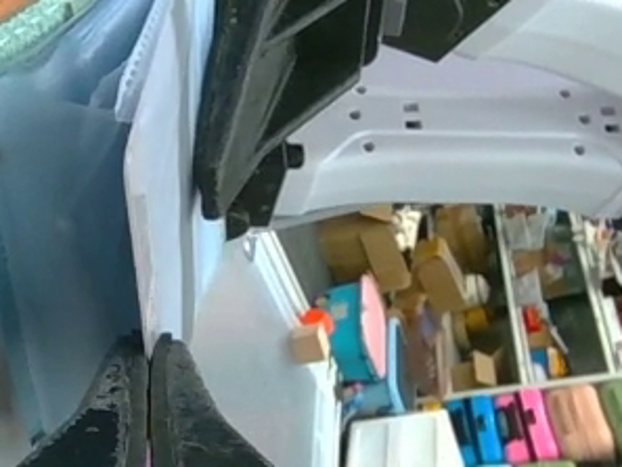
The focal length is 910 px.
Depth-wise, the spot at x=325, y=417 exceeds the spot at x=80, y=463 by 914 mm.
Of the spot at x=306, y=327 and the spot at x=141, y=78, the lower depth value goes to the spot at x=141, y=78.
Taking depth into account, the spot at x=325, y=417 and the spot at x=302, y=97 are 818 mm apart.
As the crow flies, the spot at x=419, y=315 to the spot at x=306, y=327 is 3539 mm.
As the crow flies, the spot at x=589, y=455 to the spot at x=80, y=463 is 4580 mm.
